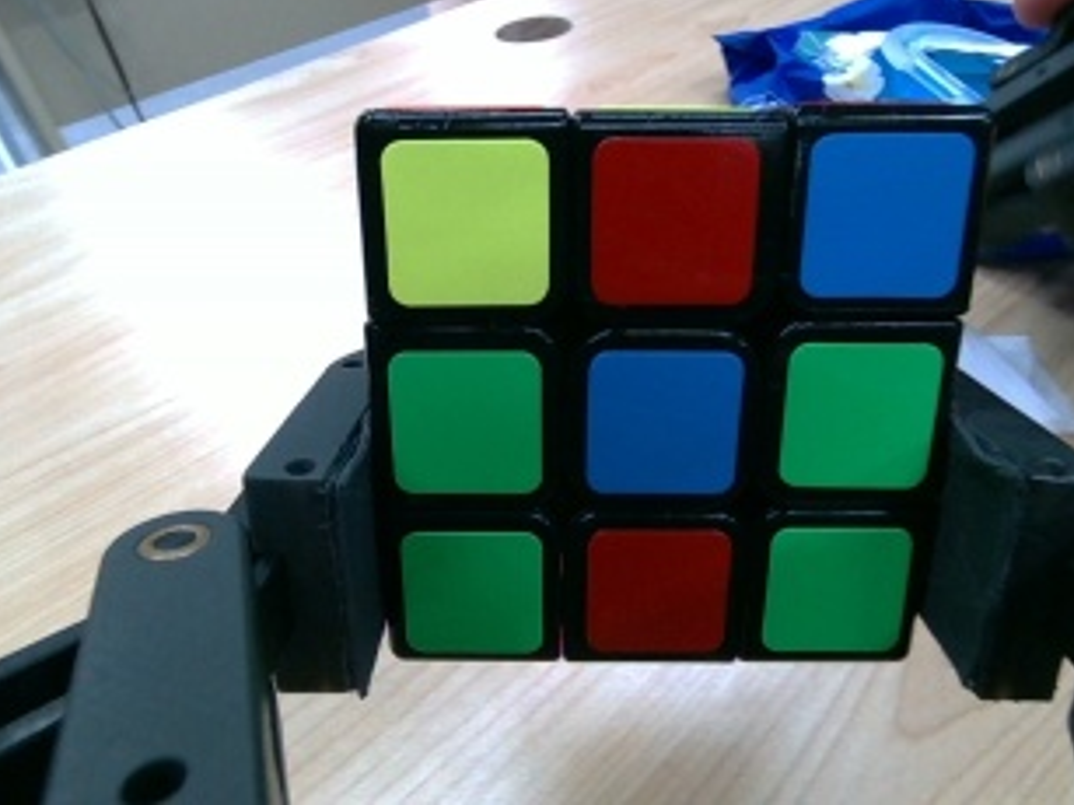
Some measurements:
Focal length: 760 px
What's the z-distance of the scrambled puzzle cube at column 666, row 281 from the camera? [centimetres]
The scrambled puzzle cube at column 666, row 281 sits about 7.8 cm away.
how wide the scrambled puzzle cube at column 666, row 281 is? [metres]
0.061 m wide.
